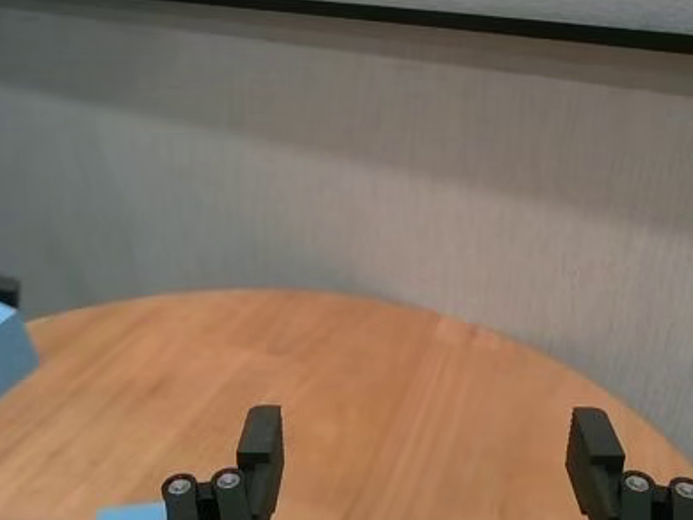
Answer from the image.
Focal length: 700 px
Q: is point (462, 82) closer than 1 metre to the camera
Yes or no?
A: Yes.
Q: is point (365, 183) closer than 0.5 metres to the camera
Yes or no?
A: No.
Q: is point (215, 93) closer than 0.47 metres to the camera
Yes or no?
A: No.
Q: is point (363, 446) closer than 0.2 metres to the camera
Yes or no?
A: No.
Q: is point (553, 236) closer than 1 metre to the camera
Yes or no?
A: Yes.
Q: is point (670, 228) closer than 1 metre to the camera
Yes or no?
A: Yes.
